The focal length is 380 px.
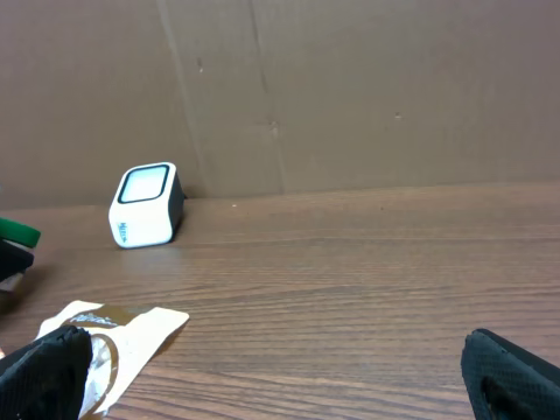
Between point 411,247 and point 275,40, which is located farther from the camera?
point 275,40

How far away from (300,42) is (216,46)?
12.9 cm

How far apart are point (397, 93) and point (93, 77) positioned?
50.4 cm

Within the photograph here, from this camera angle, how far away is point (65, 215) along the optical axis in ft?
2.40

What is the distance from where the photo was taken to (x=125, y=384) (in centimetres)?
33.2

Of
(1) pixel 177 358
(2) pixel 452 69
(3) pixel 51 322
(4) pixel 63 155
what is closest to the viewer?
(1) pixel 177 358

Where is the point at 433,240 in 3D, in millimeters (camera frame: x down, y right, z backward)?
(37, 185, -453)

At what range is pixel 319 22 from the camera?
0.53 meters

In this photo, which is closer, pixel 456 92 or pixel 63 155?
pixel 456 92

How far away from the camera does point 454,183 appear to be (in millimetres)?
583

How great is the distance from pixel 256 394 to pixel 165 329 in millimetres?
134

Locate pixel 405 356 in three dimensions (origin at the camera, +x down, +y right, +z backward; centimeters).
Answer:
(12.1, 10.4, -31.1)

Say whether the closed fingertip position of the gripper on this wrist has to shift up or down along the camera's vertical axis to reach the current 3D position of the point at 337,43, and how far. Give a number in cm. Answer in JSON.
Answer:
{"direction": "up", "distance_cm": 26.9}

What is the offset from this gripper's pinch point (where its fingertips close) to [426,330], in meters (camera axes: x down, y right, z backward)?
(0.072, 0.129, -0.237)

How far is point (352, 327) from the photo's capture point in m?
0.35

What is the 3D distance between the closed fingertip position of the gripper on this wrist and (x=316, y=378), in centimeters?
23.6

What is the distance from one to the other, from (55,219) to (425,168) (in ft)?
2.21

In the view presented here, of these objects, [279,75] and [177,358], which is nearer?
[177,358]

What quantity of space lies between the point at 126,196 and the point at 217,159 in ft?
0.55

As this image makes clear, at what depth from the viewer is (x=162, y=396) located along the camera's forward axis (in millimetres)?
315

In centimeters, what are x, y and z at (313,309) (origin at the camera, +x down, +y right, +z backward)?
(10.0, 3.4, -38.1)

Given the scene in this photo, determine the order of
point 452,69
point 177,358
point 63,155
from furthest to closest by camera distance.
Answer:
point 63,155 → point 452,69 → point 177,358

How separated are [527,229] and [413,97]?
23.3cm

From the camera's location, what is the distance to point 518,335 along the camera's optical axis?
310 millimetres

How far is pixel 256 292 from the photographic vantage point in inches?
16.61

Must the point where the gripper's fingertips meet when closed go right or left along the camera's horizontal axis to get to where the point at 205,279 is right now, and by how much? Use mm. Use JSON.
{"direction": "left", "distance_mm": 90}

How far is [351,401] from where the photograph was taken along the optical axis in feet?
0.93
